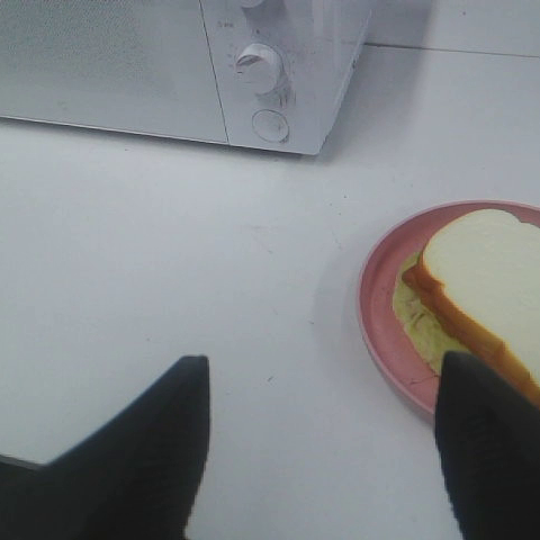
Could you tell me the side and height adjustment to line the gripper up with the knobs at (260, 66)?
A: 4.3 centimetres to the right and 4.7 centimetres up B: 4.3 centimetres to the left and 4.7 centimetres down C: 4.3 centimetres to the left and 4.7 centimetres up D: 4.3 centimetres to the right and 4.7 centimetres down
C: 4.3 centimetres to the left and 4.7 centimetres up
What forward advance puts the fingertips level with the knobs at (260, 66)?
A: 83.8 centimetres B: 38.4 centimetres C: 56.7 centimetres
B: 38.4 centimetres
